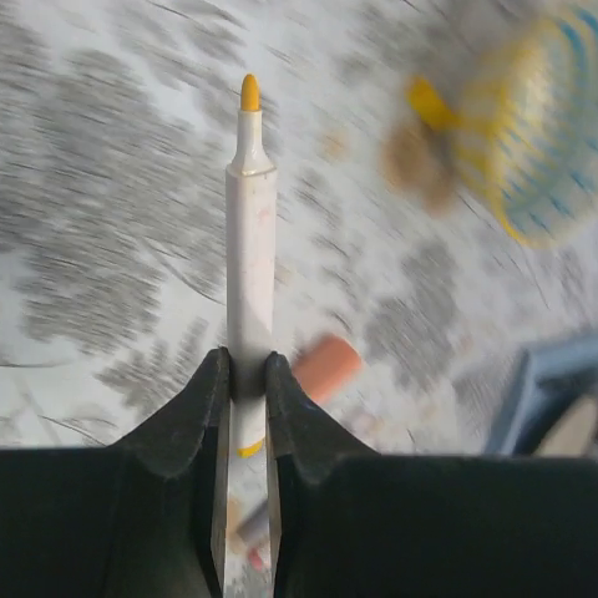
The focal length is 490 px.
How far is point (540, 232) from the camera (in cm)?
27.6
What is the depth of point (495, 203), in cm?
24.4
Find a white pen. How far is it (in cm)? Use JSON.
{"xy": [252, 175], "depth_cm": 11.2}
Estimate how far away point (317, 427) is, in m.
0.09
